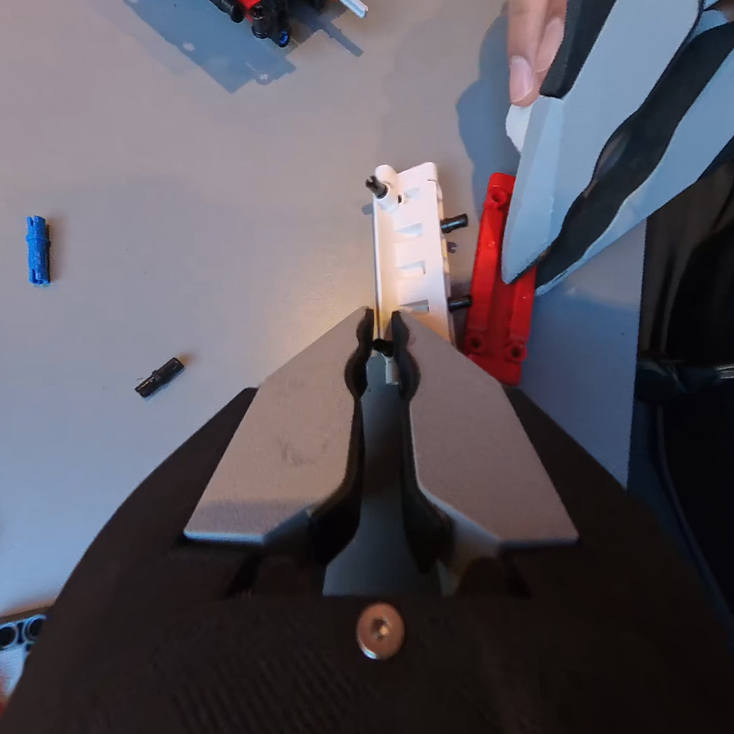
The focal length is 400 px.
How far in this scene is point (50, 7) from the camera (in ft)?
0.55

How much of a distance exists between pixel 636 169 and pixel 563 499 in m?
0.12

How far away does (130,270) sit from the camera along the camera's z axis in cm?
15.0

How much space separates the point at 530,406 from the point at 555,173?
0.274 feet

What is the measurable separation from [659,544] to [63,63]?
24.7cm

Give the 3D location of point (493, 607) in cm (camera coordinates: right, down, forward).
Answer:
(1.7, 3.1, 5.3)

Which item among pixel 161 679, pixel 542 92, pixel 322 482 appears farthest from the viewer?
pixel 542 92

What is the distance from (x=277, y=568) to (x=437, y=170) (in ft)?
0.55

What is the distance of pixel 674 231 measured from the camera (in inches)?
10.46

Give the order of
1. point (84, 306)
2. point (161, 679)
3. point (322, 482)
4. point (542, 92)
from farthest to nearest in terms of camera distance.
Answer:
point (84, 306) → point (542, 92) → point (322, 482) → point (161, 679)

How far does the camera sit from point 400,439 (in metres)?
0.15

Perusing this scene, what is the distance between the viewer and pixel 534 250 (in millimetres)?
142

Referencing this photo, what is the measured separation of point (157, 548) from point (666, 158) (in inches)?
6.82

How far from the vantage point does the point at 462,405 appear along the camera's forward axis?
3.56 inches

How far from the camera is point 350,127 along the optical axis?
0.17 metres

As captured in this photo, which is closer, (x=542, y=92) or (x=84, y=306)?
(x=542, y=92)

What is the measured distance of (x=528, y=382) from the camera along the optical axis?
157 mm

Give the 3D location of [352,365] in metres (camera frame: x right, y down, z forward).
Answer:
(-0.003, -0.001, 0.104)

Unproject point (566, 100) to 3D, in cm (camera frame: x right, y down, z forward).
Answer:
(5.9, -7.9, 11.2)

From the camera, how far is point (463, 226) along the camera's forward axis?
0.522 ft

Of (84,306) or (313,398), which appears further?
(84,306)

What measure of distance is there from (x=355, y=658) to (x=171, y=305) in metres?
0.14
